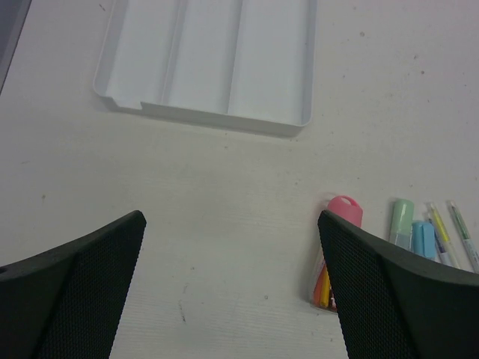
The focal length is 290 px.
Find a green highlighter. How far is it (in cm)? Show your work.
Pixel: (403, 209)
Edge pixels: (391, 223), (411, 225)
Span in the image = sqrt((411 - 391)^2 + (225 - 223)^2) = 20 px
True span ≈ 2.7 cm
Distance from the camera = focal length * true span / span in the image = 290 * 2.7 / 20 = 39.1 cm
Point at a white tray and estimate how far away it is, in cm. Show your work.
Pixel: (218, 63)
Edge pixels: (100, 57), (312, 68)
Span in the image = sqrt((312 - 100)^2 + (68 - 57)^2) = 212 px
True span ≈ 27.8 cm
Distance from the camera = focal length * true span / span in the image = 290 * 27.8 / 212 = 38.0 cm
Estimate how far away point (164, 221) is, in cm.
34.6
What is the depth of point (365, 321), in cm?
9.6
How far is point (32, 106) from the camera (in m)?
0.36
